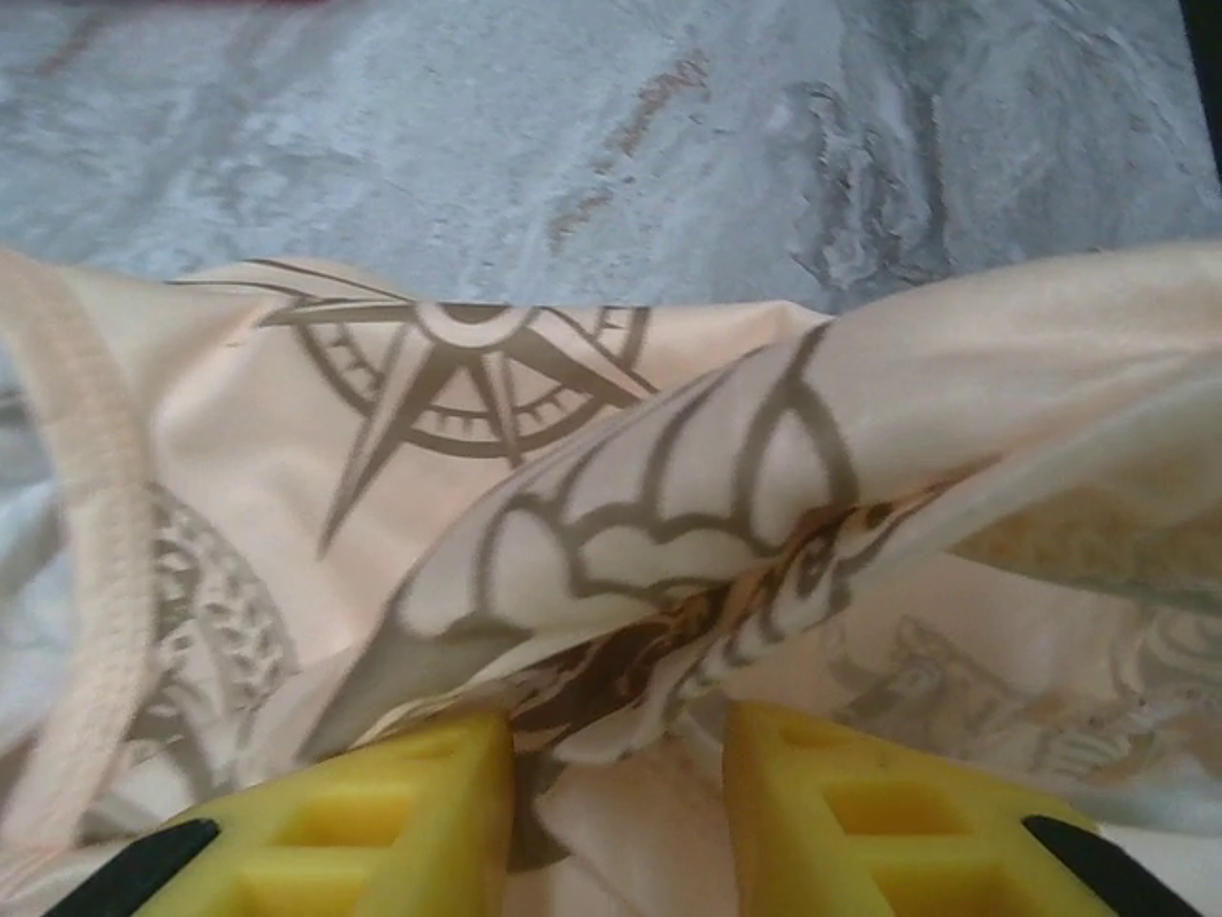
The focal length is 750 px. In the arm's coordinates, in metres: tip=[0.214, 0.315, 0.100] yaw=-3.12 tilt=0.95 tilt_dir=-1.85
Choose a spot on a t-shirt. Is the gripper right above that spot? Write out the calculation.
T-shirt: pixel (573, 478)
Going straight down, the gripper lands at: (582, 751)
Offset right in the picture: about -0.014 m
Offset up in the picture: about 0.023 m
Picture right, in the arm's axes = (cos(yaw), sin(yaw)) = (cos(-3.12), sin(-3.12)) = (-1.000, -0.022)
Picture up, in the arm's axes = (-sin(yaw), cos(yaw)) = (0.022, -1.000)
Move = offset right * picture right + offset up * picture up = -0.014 * (-1.000, -0.022) + 0.023 * (0.022, -1.000) = (0.015, -0.023) m
Target = tip + move = (0.214, 0.315) + (0.015, -0.023) = (0.229, 0.292) m
Distance to move = sqrt(0.015^2 + (-0.023)^2) = 0.027 m
Lined up (within 0.02 m)? 0.027 >= 0.02, so no
